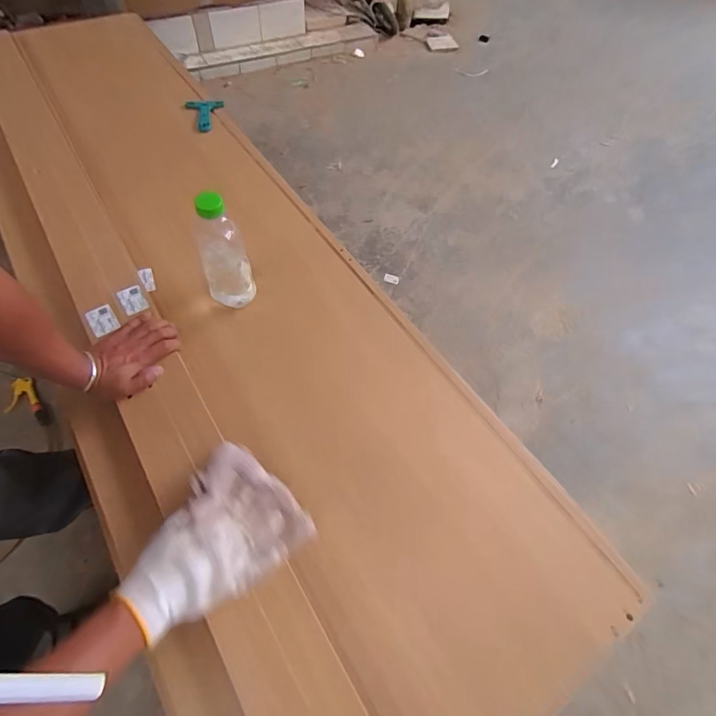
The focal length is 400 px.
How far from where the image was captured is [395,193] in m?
1.84

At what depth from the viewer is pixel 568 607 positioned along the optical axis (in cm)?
54.0

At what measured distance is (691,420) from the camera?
1388 millimetres

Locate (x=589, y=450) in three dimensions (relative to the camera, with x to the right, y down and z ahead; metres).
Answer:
(0.753, 0.299, 1.294)

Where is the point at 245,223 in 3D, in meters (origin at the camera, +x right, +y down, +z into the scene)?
(-0.248, -0.297, 0.870)

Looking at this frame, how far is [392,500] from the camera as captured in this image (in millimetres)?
673

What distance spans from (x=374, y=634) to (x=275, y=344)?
480 mm

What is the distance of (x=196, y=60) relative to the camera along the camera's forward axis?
6.694ft

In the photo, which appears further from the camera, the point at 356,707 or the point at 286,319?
the point at 286,319

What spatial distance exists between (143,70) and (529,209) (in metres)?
1.61

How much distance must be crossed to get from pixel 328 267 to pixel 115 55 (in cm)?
96.4

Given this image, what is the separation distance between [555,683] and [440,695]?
140mm

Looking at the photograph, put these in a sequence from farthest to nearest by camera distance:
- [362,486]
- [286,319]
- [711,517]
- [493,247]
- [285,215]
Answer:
1. [493,247]
2. [711,517]
3. [285,215]
4. [286,319]
5. [362,486]

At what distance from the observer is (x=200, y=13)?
1.96 meters

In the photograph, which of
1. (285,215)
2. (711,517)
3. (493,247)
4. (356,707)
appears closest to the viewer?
(356,707)

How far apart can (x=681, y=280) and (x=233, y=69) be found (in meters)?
2.42

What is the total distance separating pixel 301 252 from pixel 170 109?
59.5 cm

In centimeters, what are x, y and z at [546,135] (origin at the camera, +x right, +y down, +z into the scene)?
(98.9, -117.0, 207.2)

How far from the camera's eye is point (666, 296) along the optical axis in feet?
5.41

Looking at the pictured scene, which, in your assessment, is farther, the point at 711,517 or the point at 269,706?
the point at 711,517

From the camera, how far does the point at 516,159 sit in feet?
6.59

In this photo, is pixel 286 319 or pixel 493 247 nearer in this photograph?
pixel 286 319

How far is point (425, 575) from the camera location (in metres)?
0.61
